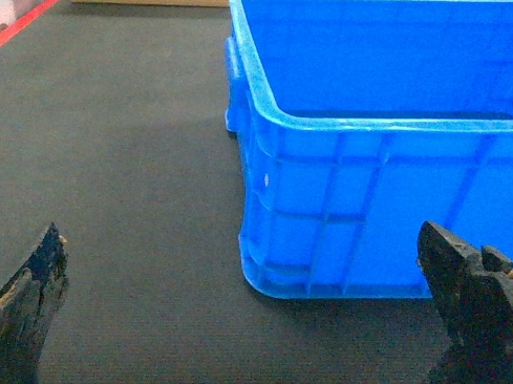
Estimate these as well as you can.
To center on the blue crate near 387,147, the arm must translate right.
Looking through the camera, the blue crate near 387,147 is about 25.6 centimetres away.
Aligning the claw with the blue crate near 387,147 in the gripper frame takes 10.2 centimetres right and 6.3 centimetres down.
